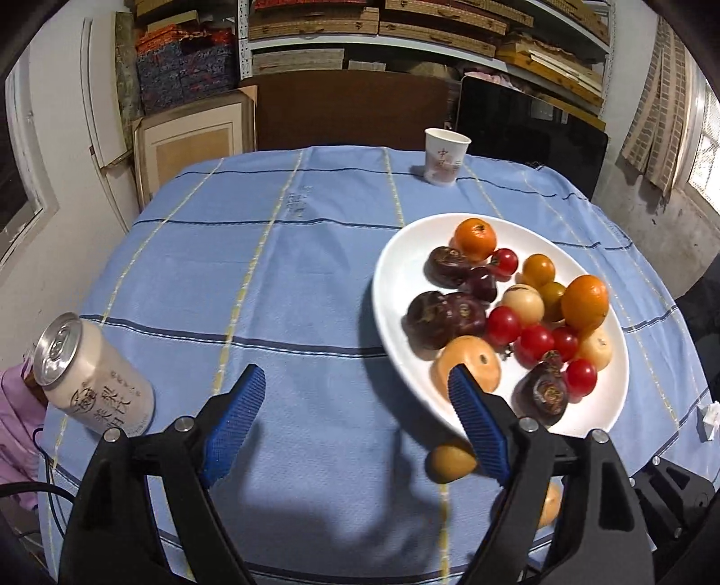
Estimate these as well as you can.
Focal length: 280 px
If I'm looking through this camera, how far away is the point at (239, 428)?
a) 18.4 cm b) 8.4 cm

b) 8.4 cm

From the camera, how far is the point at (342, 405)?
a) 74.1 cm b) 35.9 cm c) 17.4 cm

c) 17.4 cm

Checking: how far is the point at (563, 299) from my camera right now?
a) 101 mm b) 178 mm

b) 178 mm

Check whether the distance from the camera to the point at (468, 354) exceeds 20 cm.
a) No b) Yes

a) No

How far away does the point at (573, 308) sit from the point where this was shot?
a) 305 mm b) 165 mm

b) 165 mm

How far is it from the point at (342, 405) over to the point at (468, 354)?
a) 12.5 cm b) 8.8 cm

b) 8.8 cm

